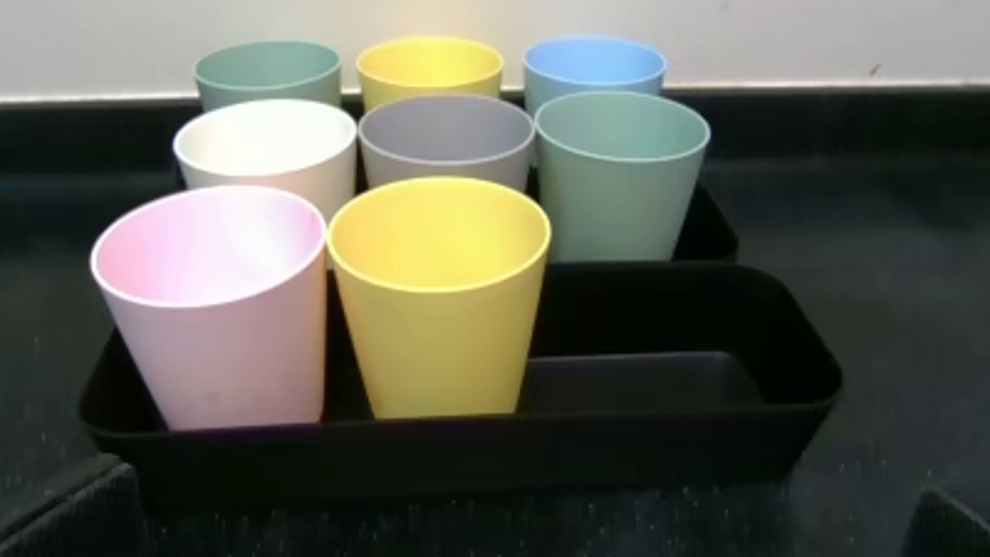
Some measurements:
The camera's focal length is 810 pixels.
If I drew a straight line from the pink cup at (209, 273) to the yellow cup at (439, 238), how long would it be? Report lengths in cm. 8.6 cm
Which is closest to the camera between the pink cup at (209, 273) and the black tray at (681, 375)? the pink cup
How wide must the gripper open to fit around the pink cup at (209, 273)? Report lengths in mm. 65 mm
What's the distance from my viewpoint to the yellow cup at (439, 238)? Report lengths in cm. 30.5 cm
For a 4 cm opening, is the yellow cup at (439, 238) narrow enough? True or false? false
